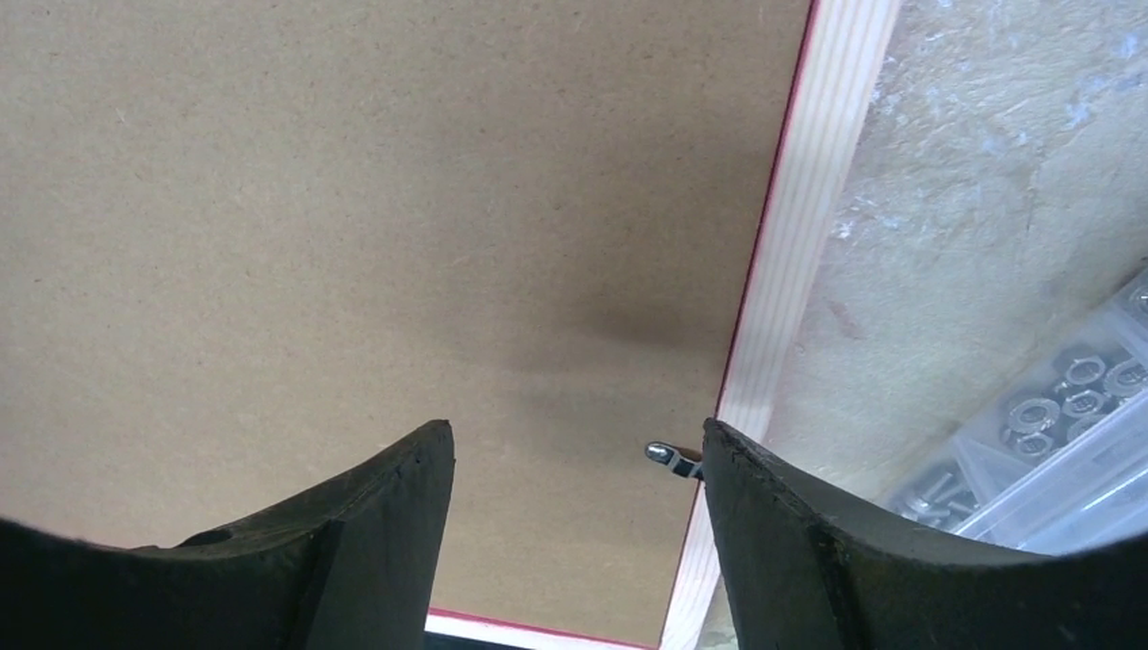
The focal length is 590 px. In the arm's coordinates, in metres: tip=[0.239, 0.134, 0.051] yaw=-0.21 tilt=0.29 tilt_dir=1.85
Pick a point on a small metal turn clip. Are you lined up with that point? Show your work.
Small metal turn clip: pixel (668, 454)
Going straight down, the gripper lands at: (590, 376)
Offset right in the image: about 0.024 m
Offset up in the image: about -0.028 m
Image right, in the arm's axes = (cos(yaw), sin(yaw)) = (cos(-0.21), sin(-0.21)) = (0.978, -0.208)
Image up, in the arm's axes = (-sin(yaw), cos(yaw)) = (0.208, 0.978)
Move = offset right * image right + offset up * image up = 0.024 * (0.978, -0.208) + (-0.028) * (0.208, 0.978) = (0.018, -0.032) m
New position = tip + move = (0.239, 0.134) + (0.018, -0.032) = (0.257, 0.102) m
Length of the move = sqrt(0.018^2 + (-0.032)^2) = 0.037 m
Lined up (within 0.02 m)? 0.037 >= 0.02, so no
